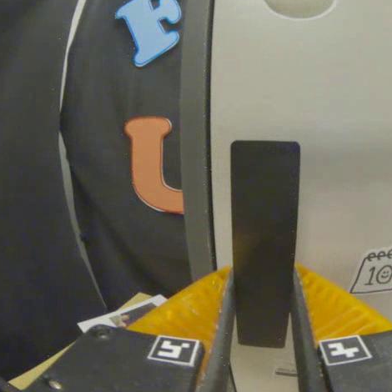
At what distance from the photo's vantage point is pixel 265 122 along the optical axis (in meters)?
0.141

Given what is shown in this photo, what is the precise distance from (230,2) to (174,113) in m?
0.651

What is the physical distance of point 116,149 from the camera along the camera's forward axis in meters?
0.850

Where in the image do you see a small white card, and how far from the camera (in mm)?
(125, 314), 597 mm

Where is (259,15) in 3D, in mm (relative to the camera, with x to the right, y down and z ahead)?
(31, -123, 125)

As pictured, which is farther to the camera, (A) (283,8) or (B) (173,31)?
(B) (173,31)

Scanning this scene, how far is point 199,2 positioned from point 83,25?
1.049 m

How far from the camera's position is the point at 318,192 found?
14.0 centimetres

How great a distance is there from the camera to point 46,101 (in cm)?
82.8

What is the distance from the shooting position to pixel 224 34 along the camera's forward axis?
136mm

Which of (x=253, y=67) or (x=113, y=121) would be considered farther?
(x=113, y=121)

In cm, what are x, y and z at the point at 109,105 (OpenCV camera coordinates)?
(-30.3, -33.2, 84.2)

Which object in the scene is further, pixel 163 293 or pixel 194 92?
pixel 163 293

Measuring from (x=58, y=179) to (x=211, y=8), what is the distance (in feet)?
3.020

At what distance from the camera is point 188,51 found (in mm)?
148

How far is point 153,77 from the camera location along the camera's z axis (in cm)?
76.9

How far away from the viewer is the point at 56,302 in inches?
35.06

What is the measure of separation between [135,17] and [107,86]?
30.0cm

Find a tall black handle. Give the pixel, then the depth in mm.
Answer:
[264,227], 126 mm
